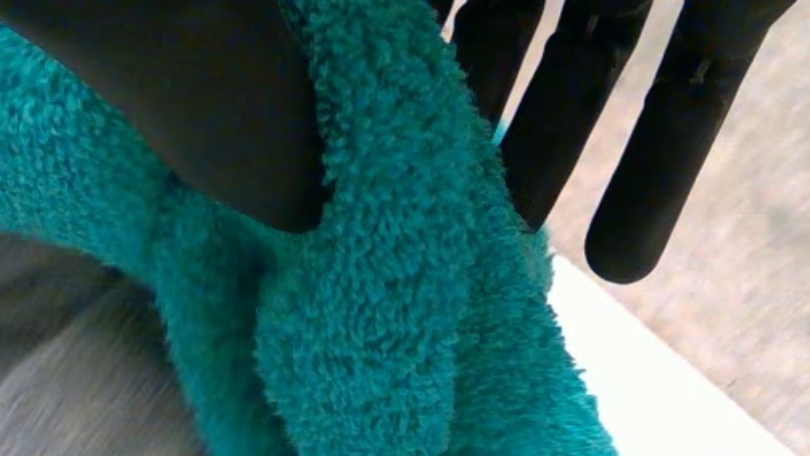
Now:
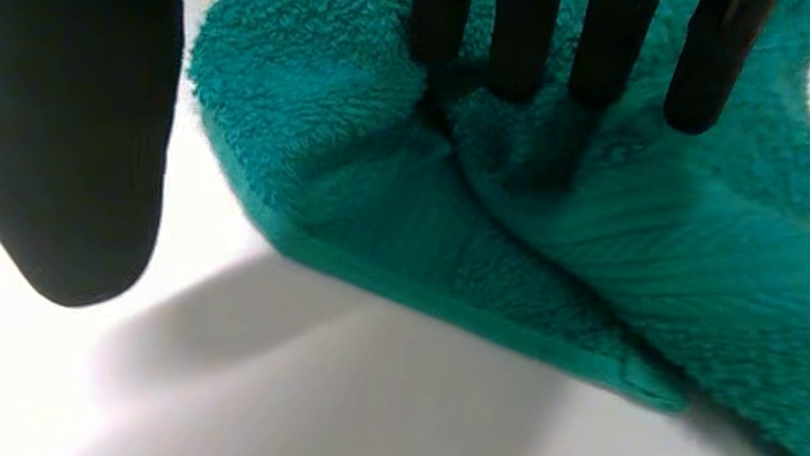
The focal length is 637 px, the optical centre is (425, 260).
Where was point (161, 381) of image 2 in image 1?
out of view
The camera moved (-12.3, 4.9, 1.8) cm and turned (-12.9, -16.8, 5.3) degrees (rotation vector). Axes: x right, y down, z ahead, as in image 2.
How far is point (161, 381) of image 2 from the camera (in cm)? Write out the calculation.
In image 1: out of view, so can't triangulate
Depth ~ 13.6 cm
